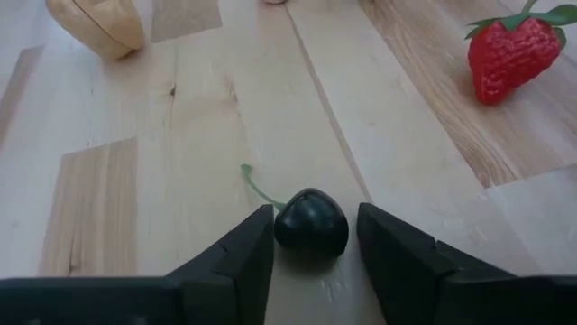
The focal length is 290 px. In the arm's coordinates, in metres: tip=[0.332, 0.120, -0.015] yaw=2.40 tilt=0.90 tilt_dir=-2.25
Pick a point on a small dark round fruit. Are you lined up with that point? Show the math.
Small dark round fruit: at (311, 225)
Going straight down, the gripper lands at: (317, 214)
Gap right in the image ≈ -0.003 m
Gap up in the image ≈ -0.009 m
Image right, in the arm's axes = (cos(yaw), sin(yaw)) = (cos(2.40), sin(2.40)) = (-0.737, 0.675)
Image up, in the arm's axes = (-sin(yaw), cos(yaw)) = (-0.675, -0.737)
Move = gap right * image right + gap up * image up = -0.003 * (-0.737, 0.675) + (-0.009) * (-0.675, -0.737) = (0.008, 0.005) m
Goal = tip + move = (0.332, 0.120) + (0.008, 0.005) = (0.340, 0.125) m
Distance to move = sqrt(0.008^2 + 0.005^2) = 0.009 m
Lined up (within 0.02 m)? 0.009 < 0.02, so yes
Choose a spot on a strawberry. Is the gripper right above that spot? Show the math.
Strawberry: at (517, 43)
Going straight down, the gripper lands at: (317, 214)
Gap right in the image ≈ 0.085 m
Gap up in the image ≈ 0.064 m
Image right, in the arm's axes = (cos(yaw), sin(yaw)) = (cos(2.40), sin(2.40)) = (-0.737, 0.675)
Image up, in the arm's axes = (-sin(yaw), cos(yaw)) = (-0.675, -0.737)
Move = gap right * image right + gap up * image up = 0.085 * (-0.737, 0.675) + 0.064 * (-0.675, -0.737) = (-0.106, 0.010) m
Goal = tip + move = (0.332, 0.120) + (-0.106, 0.010) = (0.226, 0.130) m
Distance to move = sqrt((-0.106)^2 + 0.010^2) = 0.106 m
Lined up (within 0.02 m)? 0.106 >= 0.02, so no
